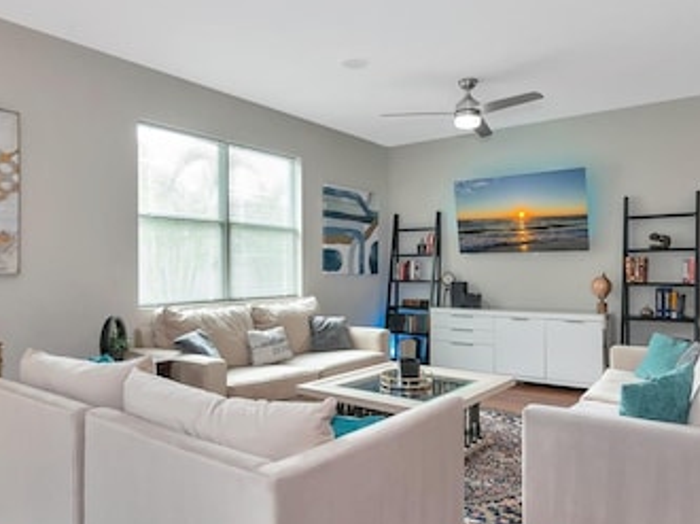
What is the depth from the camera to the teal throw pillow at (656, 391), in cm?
216.4
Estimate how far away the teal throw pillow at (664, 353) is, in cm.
329.5
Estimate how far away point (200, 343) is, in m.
3.76
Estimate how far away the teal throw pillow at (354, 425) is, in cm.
193.7
